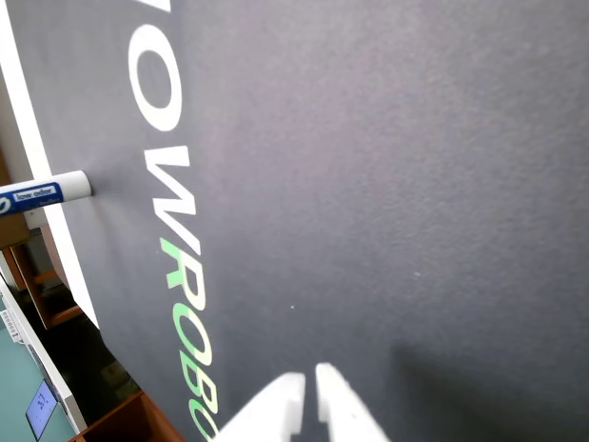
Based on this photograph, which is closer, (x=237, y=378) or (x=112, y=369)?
(x=237, y=378)

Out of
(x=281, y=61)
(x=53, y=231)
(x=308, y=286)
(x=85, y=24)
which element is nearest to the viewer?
(x=281, y=61)

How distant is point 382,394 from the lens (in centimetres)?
10.3

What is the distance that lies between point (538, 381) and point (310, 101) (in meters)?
0.084

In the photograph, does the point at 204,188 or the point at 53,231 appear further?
the point at 53,231

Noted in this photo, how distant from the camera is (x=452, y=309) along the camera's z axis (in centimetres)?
7.8

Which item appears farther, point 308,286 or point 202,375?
point 202,375

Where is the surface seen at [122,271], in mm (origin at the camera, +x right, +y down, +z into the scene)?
(-125, 37, 241)

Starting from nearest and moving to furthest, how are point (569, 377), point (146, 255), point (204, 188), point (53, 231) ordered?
point (569, 377), point (204, 188), point (146, 255), point (53, 231)

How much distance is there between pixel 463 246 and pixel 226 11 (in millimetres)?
90

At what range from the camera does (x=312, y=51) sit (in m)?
0.082

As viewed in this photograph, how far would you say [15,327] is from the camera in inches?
89.31

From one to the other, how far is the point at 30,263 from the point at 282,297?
65.32 inches

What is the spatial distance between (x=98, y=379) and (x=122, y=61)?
2.364 m

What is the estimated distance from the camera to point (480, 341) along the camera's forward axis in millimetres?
76

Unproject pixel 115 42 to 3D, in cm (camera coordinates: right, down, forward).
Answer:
(-7.8, -7.7, 14.5)

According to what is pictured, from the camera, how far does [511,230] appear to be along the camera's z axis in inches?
2.56

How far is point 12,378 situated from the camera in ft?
6.704

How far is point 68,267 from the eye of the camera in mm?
366

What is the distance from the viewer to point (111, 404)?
6.092ft

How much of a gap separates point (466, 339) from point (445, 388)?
0.058ft

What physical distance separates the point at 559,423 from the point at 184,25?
15.0 cm

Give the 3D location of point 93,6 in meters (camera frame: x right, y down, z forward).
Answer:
(-0.089, -0.096, 0.147)
